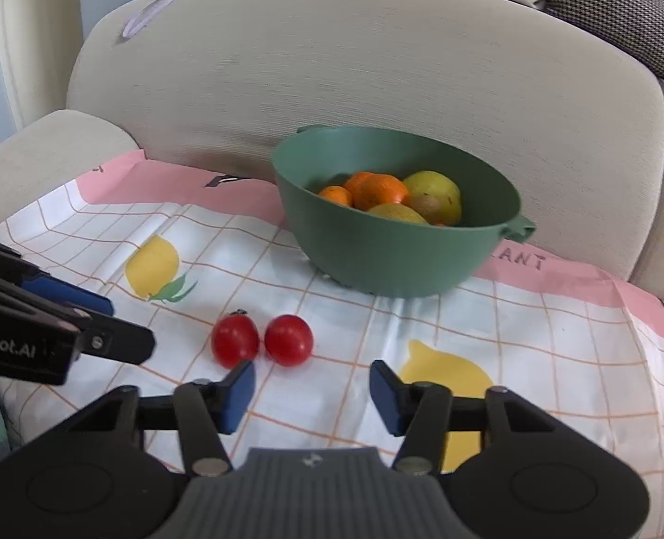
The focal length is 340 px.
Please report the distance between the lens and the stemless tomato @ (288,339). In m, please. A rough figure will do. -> The camera is 0.20 metres from the stemless tomato @ (288,339).
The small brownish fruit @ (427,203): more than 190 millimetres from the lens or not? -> Yes
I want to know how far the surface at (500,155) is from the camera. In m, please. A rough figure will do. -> 0.33 metres.
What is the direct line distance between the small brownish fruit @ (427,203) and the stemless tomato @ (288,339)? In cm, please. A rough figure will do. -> Best guess: 15 centimetres.
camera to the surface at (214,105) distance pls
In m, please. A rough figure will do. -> About 0.40 metres.
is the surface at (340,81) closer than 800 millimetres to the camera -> Yes
